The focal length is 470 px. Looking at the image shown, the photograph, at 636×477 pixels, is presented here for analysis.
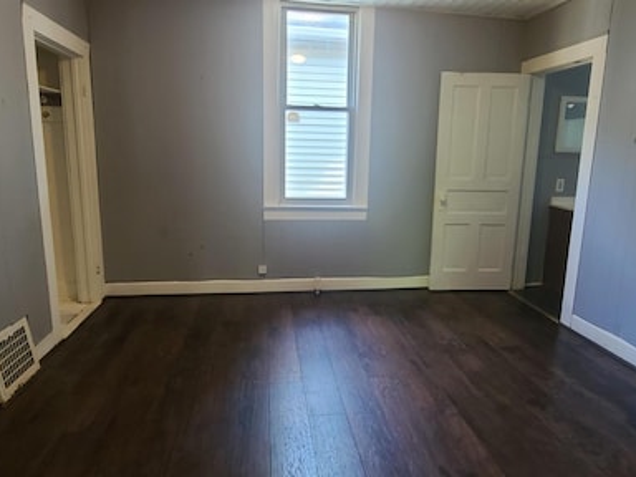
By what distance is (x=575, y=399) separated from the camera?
2.57 metres

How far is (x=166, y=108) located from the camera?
400 centimetres

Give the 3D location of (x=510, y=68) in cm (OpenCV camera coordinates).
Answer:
(176, -155, 426)

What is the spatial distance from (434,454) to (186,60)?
346 centimetres

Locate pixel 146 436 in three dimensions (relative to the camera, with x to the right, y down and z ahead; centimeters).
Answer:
(-79, 92, 222)

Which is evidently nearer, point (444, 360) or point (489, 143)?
point (444, 360)

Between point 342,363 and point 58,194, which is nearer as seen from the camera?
point 342,363

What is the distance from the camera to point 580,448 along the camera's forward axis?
215 cm

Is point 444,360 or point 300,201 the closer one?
point 444,360

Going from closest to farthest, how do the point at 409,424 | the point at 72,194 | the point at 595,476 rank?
the point at 595,476 → the point at 409,424 → the point at 72,194

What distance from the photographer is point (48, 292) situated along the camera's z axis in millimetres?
3073

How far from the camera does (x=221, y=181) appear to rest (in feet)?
13.6

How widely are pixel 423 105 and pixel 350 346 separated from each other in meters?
2.33

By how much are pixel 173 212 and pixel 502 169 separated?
3.00m

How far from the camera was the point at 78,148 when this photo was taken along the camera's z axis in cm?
376

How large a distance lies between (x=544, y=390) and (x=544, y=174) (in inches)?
97.7

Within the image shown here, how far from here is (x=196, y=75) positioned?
13.1ft

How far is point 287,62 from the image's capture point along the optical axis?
4.09 metres

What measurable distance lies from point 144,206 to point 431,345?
8.67 feet

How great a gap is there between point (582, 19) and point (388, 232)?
2.28 metres

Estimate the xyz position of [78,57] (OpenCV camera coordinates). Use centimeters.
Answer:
(-179, -136, 362)

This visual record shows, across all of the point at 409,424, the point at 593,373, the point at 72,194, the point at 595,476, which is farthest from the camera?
the point at 72,194

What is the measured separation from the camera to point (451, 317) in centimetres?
386
